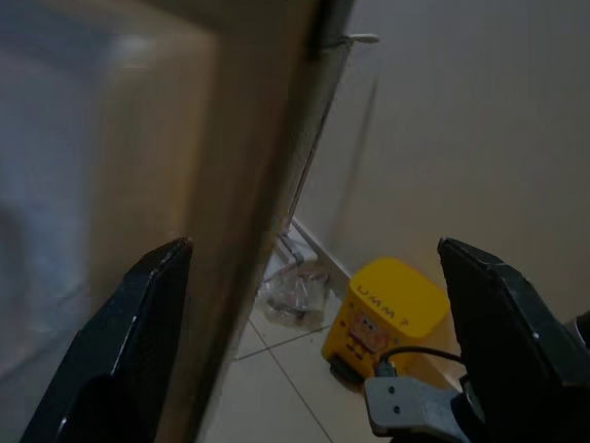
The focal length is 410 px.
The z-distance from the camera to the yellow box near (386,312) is 95.2 centimeters.
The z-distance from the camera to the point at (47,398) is 6.3 centimeters.
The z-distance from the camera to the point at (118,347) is 6.9 centimeters.
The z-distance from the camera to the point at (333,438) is 94.5 centimeters.
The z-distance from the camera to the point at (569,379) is 6.5 centimeters.
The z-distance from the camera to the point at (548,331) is 7.2 centimeters.
